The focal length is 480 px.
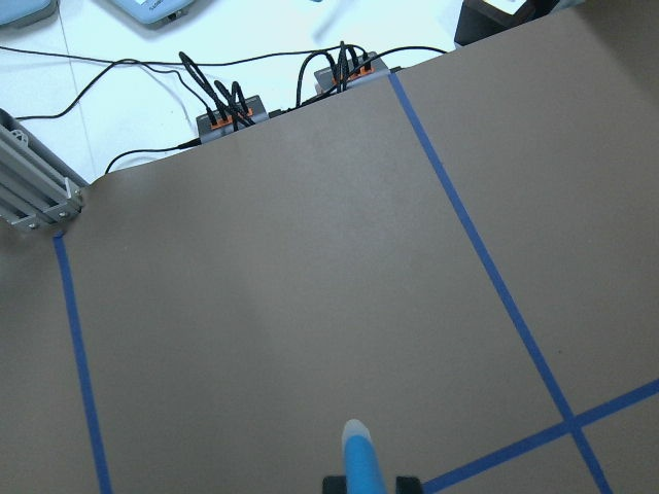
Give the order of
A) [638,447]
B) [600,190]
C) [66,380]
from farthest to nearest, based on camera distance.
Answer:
[600,190]
[66,380]
[638,447]

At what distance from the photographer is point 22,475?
0.422 metres

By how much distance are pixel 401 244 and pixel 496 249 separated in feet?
0.305

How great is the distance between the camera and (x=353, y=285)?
46.3 cm

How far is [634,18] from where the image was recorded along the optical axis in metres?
0.548

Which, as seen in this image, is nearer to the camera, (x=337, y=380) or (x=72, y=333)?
(x=337, y=380)

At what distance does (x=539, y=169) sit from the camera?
0.492 m

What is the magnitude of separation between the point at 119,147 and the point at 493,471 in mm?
601

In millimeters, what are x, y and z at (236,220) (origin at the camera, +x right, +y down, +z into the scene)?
(-97, -26, 496)

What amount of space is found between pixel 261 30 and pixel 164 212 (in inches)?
14.45

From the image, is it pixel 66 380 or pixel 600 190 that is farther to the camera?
pixel 600 190

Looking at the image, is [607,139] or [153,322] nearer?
[153,322]

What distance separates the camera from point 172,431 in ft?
1.400

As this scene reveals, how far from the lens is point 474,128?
20.25 inches

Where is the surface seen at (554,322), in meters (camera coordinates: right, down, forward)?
(0.207, 0.071, 0.437)

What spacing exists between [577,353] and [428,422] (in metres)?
0.148

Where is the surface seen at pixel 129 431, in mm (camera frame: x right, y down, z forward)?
(-181, 169, 429)

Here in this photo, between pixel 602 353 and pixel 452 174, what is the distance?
0.219 m

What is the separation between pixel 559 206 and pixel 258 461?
0.376 m

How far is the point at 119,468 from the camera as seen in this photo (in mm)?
419

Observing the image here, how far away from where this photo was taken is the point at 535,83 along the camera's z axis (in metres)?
0.528

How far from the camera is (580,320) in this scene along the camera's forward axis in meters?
0.436

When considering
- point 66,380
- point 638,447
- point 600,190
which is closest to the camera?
point 638,447
